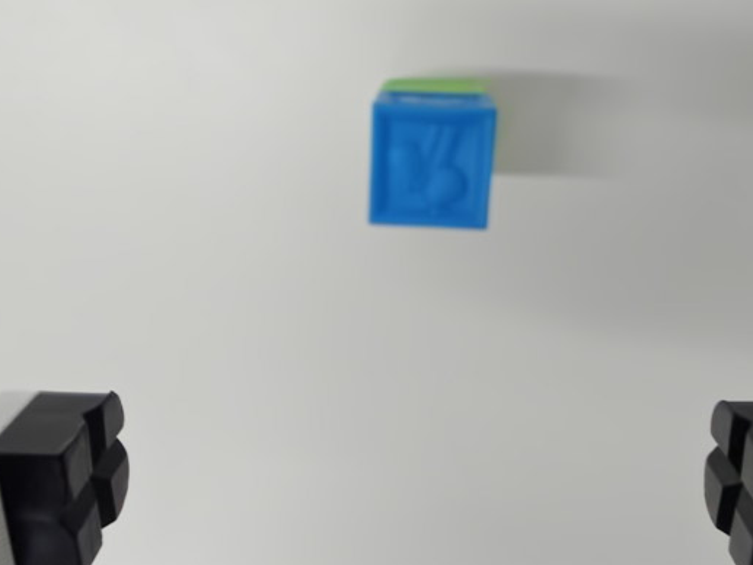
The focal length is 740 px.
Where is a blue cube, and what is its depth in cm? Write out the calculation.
Location: (431, 125)
Edge pixels: (373, 151), (492, 155)
Size in the image = √((492 - 373)² + (155 - 151)²) = 119 px
Physical size ≈ 5.2 cm
Depth = focal length × physical size / size in the image = 740 × 5.2 / 119 = 32.3 cm
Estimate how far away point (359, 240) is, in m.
0.44
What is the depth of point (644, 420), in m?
0.47
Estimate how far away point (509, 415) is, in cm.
47.5
